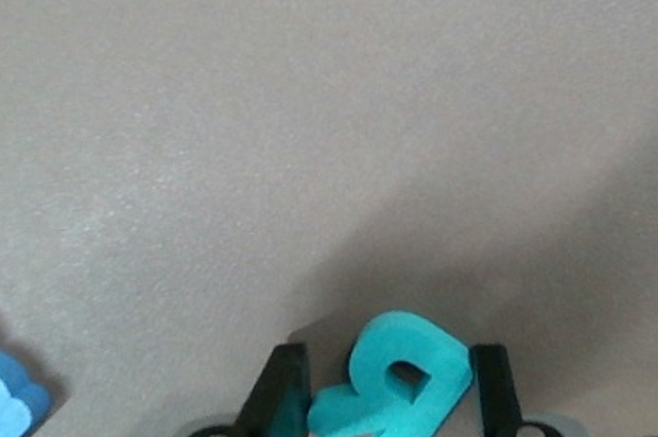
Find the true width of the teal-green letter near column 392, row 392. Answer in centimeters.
2.4 cm

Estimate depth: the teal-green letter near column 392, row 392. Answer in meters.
0.145 m

